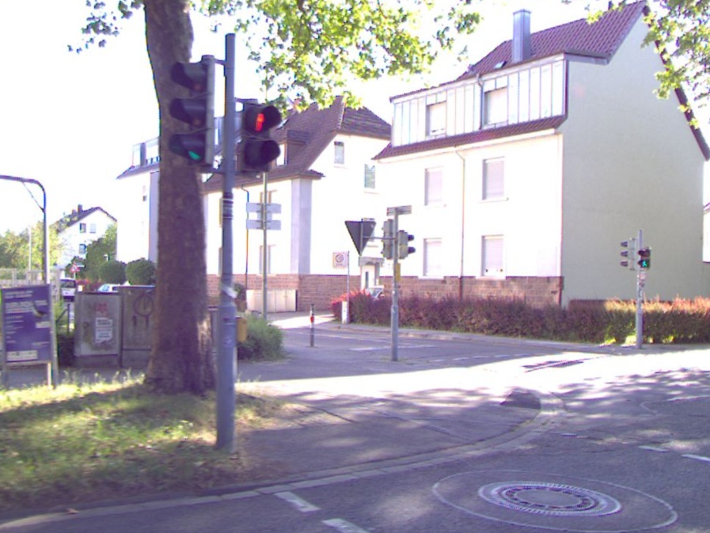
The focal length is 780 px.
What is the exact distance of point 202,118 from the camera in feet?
19.7

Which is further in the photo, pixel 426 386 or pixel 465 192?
pixel 465 192

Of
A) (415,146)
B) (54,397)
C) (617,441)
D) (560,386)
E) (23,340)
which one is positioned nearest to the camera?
(54,397)

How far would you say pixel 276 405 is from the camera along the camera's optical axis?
858 centimetres

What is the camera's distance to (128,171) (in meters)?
62.7

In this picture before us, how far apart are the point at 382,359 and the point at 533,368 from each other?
3.02 meters

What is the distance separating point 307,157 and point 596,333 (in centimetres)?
2193

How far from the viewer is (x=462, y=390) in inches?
459

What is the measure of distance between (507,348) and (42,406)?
48.8 ft

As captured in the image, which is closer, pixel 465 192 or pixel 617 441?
pixel 617 441

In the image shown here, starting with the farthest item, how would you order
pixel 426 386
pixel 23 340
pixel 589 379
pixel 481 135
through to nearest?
pixel 481 135 → pixel 589 379 → pixel 426 386 → pixel 23 340

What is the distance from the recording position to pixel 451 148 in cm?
3377

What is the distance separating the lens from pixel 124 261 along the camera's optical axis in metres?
53.5

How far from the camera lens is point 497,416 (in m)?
9.21

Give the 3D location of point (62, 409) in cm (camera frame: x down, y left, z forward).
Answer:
(126, 270, 692)

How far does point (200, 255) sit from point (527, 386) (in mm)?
6393

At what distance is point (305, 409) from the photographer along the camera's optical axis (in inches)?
336

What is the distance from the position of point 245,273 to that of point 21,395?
127ft

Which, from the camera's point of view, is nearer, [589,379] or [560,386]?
[560,386]

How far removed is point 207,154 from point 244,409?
9.51ft

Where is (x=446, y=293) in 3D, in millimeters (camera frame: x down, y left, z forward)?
(983, -3323, 29690)

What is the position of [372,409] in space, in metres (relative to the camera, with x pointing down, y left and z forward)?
(1.57, -0.18, 8.98)

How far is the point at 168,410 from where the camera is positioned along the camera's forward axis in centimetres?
736
